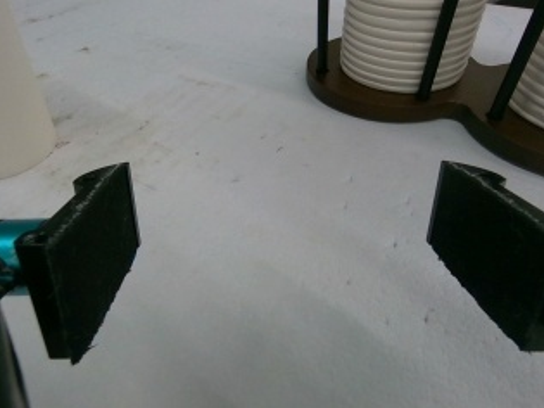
the holder near <484, 104> to point <375, 324> dist: 15 cm
point <56, 232> to point <322, 265> dist: 10 cm
point <303, 261> to point <232, 175> dist: 6 cm
point <44, 367> to point <401, 348> dist: 12 cm
the holder near <484, 104> z distance from camera: 21 cm
point <232, 175> range from camera: 19 cm
